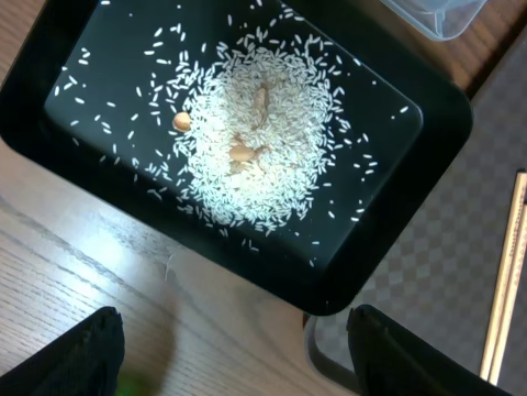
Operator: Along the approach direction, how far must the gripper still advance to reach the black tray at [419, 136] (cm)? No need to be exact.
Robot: 20
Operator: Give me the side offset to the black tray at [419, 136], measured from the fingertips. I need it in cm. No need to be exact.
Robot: 15 right
